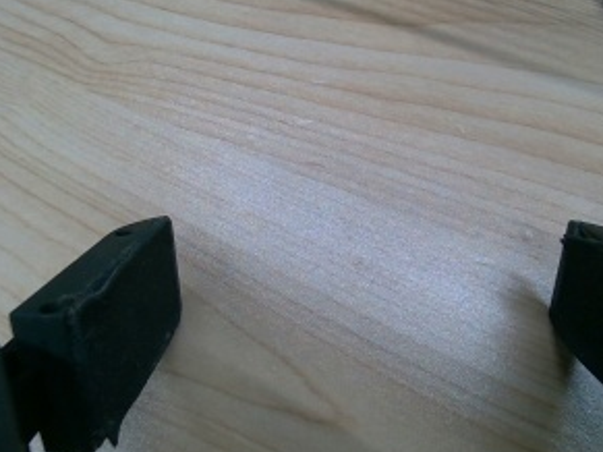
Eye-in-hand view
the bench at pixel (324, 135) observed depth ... 12 cm
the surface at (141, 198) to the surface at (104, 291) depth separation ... 6 cm
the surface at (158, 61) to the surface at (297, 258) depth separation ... 3 cm
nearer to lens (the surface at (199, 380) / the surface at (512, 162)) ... The surface at (199, 380)
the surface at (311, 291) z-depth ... 10 cm
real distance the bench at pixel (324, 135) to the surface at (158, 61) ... 6 cm
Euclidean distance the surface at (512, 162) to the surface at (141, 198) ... 10 cm
